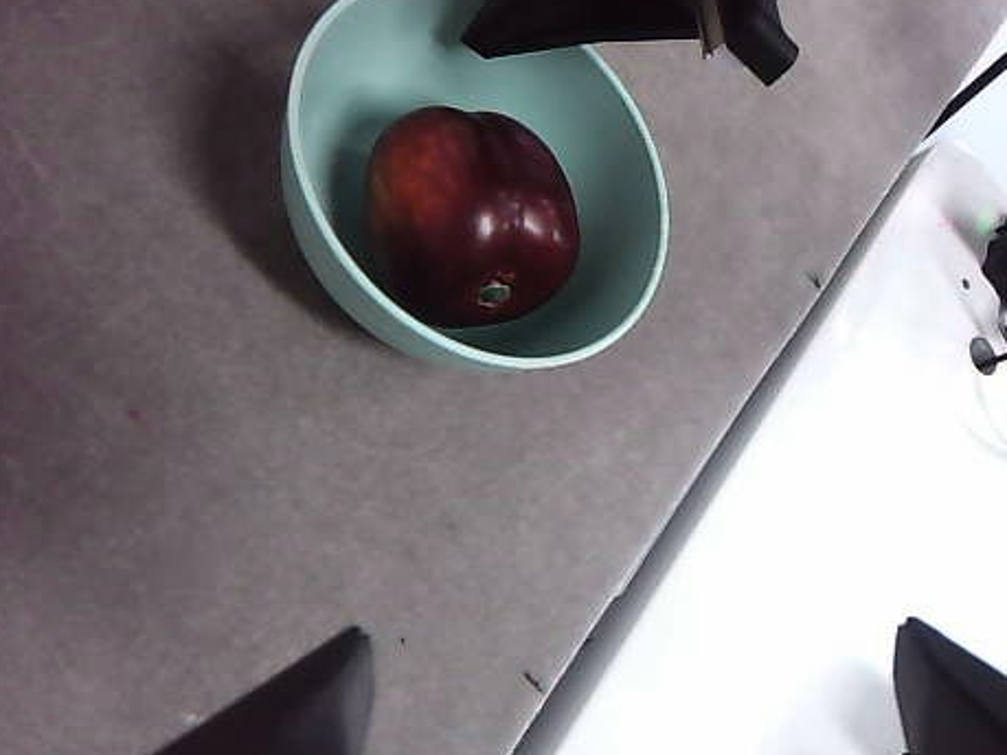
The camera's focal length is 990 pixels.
- Can you estimate how wide the red apple actually is?
(A) 97 mm (B) 158 mm (C) 37 mm (D) 60 mm
- (D) 60 mm
- please estimate depth for the red apple
(A) 280 mm (B) 159 mm
- (A) 280 mm
